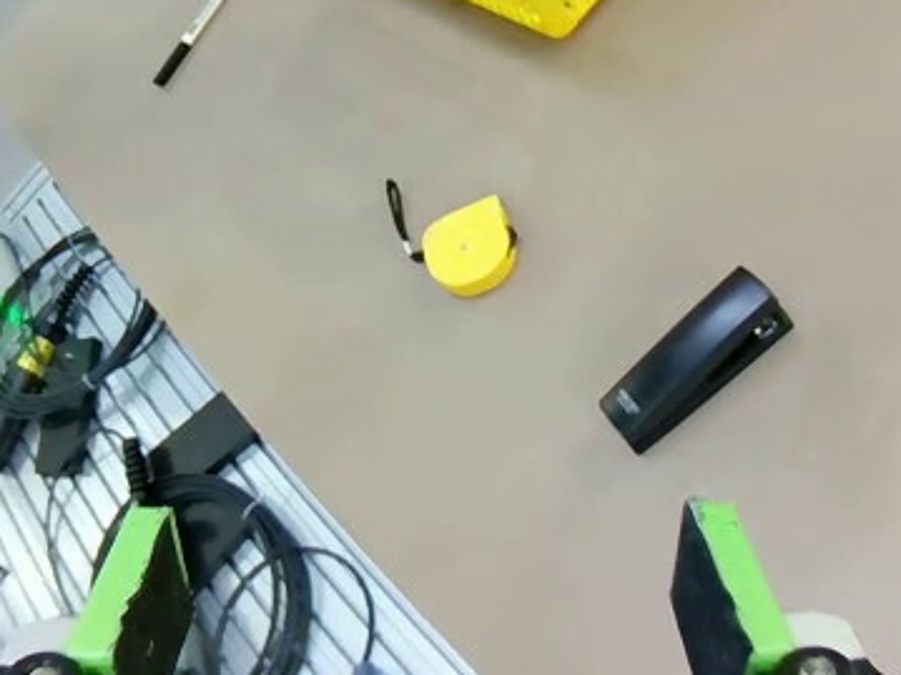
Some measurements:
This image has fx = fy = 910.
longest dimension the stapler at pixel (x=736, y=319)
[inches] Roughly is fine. It's 4 inches long.
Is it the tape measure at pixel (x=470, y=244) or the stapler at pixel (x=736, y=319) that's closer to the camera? It's the stapler.
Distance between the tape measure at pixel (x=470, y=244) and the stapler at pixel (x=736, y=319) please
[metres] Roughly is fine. 0.19 metres or so.
